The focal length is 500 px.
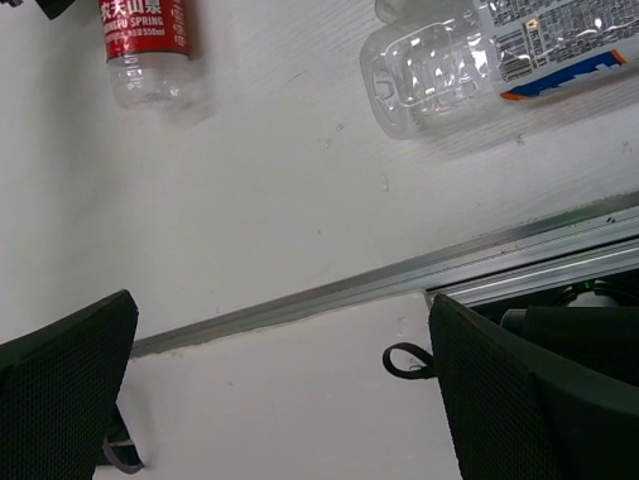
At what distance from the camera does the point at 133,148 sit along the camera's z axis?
1.534ft

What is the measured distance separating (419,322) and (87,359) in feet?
0.900

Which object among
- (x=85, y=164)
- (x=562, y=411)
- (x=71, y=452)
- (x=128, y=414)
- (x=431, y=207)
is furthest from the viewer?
(x=128, y=414)

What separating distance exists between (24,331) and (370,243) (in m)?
0.542

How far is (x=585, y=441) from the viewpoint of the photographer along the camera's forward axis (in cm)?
6.7

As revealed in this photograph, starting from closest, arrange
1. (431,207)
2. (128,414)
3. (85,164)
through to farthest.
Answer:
(431,207) < (85,164) < (128,414)

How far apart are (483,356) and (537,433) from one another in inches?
0.98

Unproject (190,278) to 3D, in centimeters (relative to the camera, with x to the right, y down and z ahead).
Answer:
(-12.4, 3.7, 46.8)

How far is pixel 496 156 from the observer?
30.9 centimetres

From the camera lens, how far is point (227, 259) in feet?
1.439

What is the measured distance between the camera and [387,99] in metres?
0.274

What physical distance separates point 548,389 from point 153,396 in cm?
52.4

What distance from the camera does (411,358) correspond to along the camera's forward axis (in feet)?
1.179

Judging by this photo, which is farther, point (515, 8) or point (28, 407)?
point (515, 8)

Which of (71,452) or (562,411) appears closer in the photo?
(562,411)

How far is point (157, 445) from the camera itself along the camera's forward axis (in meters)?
0.549

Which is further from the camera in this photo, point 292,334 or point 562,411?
point 292,334

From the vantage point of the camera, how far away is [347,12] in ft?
1.096

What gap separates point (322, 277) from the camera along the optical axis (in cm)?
39.2

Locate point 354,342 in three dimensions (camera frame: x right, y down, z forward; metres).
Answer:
(0.027, 0.080, 0.387)

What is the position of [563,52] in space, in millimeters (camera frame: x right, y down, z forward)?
(111, -85, 227)

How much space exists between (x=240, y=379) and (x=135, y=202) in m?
0.201

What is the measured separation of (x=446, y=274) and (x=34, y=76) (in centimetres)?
47.4
